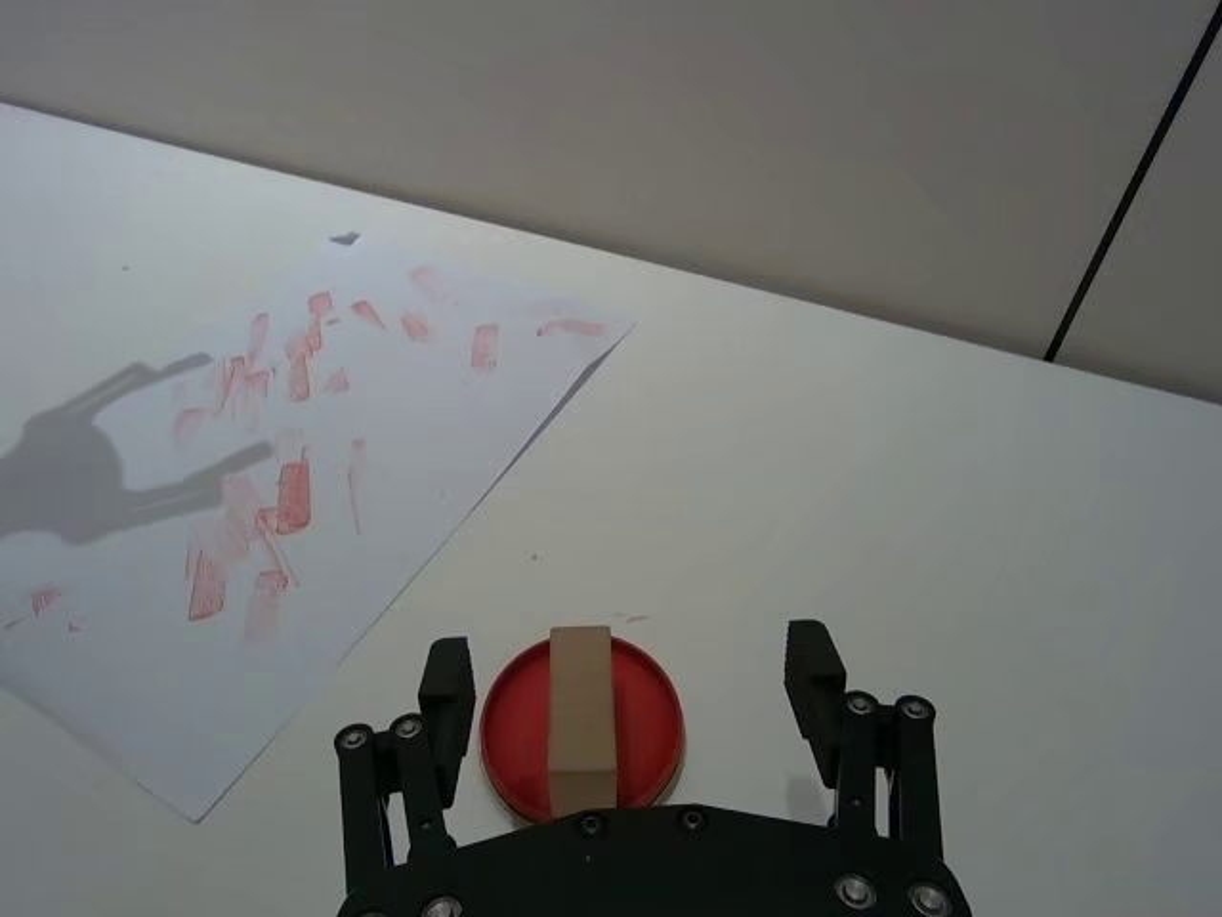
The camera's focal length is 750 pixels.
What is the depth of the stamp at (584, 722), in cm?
20.1
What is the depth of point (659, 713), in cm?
24.7
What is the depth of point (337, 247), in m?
0.466
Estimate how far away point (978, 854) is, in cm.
22.3
